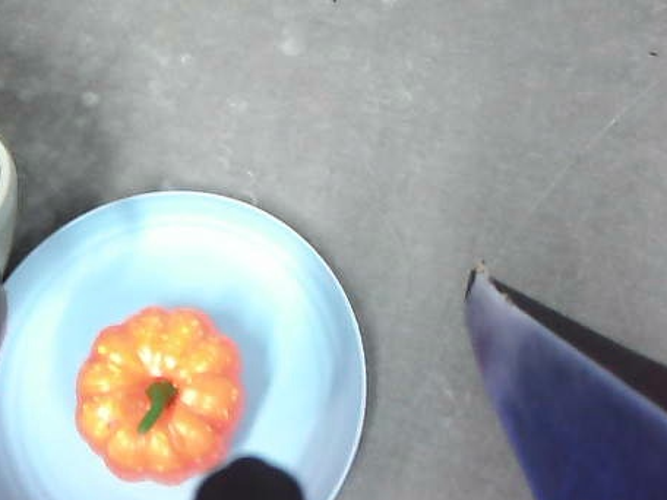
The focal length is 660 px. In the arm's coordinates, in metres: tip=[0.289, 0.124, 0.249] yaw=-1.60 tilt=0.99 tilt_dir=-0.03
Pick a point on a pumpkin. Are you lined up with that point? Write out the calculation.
Pumpkin: at (160, 389)
Spot straight below the gripper: (228, 488)
Gap right in the picture ≈ -0.031 m
Gap up in the picture ≈ 0.029 m
Picture right, in the arm's axes = (cos(yaw), sin(yaw)) = (cos(-1.60), sin(-1.60)) = (-0.029, -1.000)
Picture up, in the arm's axes = (-sin(yaw), cos(yaw)) = (1.000, -0.029)
Move = gap right × picture right + gap up × picture up = -0.031 × (-0.029, -1.000) + 0.029 × (1.000, -0.029) = (0.030, 0.030) m
New position = tip + move = (0.289, 0.124) + (0.030, 0.030) = (0.319, 0.154) m
Distance to move = √(0.030² + 0.030²) = 0.042 m
Lined up (within 0.02 m)? 0.042 ≥ 0.02, so no
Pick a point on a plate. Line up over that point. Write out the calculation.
Plate: at (198, 250)
Spot straight below the gripper: (228, 488)
Gap right in the picture ≈ -0.020 m
Gap up in the picture ≈ 0.123 m
Picture right, in the arm's axes = (cos(yaw), sin(yaw)) = (cos(-1.60), sin(-1.60)) = (-0.029, -1.000)
Picture up, in the arm's axes = (-sin(yaw), cos(yaw)) = (1.000, -0.029)
Move = gap right × picture right + gap up × picture up = -0.020 × (-0.029, -1.000) + 0.123 × (1.000, -0.029) = (0.124, 0.016) m
New position = tip + move = (0.289, 0.124) + (0.124, 0.016) = (0.413, 0.140) m
Distance to move = √(0.124² + 0.016²) = 0.125 m
Lined up before moving (within 0.02 m)? 0.125 ≥ 0.02, so no
